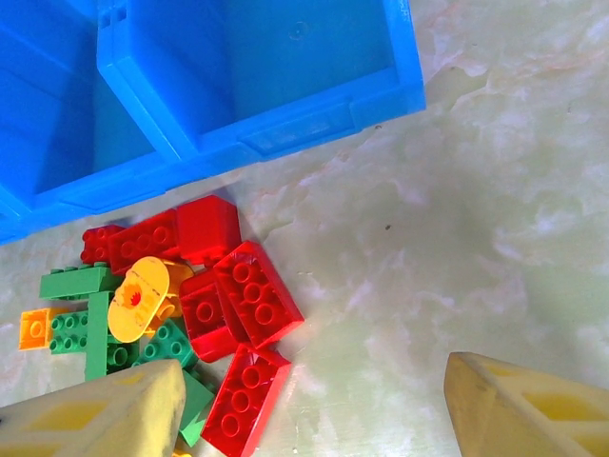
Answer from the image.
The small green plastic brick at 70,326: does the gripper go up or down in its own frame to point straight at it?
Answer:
down
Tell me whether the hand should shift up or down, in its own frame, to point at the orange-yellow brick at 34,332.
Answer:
down
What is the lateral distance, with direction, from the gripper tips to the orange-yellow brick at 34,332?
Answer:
22.8 cm left
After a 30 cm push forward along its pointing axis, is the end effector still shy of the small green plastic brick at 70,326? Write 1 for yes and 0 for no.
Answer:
0
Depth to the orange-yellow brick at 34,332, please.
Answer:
30.4 cm
